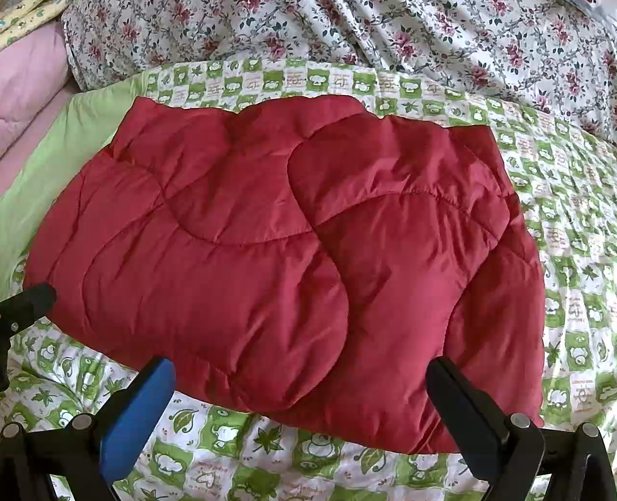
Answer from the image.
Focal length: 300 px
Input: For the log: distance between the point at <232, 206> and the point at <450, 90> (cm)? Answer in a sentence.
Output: The Euclidean distance from the point at <232, 206> to the point at <450, 90> measures 44.0 cm.
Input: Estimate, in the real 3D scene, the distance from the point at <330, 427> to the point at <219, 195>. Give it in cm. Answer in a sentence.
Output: The estimated distance from the point at <219, 195> to the point at <330, 427> is 17.3 cm.
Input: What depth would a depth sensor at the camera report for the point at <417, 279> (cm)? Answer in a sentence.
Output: The point at <417, 279> appears at a camera distance of 16.9 cm.
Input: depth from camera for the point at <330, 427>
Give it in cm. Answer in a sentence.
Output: The z-distance from the camera to the point at <330, 427> is 14.8 cm.
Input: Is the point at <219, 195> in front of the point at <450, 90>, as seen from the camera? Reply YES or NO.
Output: YES.
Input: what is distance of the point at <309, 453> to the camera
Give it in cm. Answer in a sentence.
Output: Looking through the camera, the point at <309, 453> is about 18.2 cm away.
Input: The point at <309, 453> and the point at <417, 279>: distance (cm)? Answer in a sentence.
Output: The real-world distance between the point at <309, 453> and the point at <417, 279> is approximately 14.8 cm.
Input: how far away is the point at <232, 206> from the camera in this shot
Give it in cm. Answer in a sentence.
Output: Along the camera's viewing axis, the point at <232, 206> is 20.2 cm out.
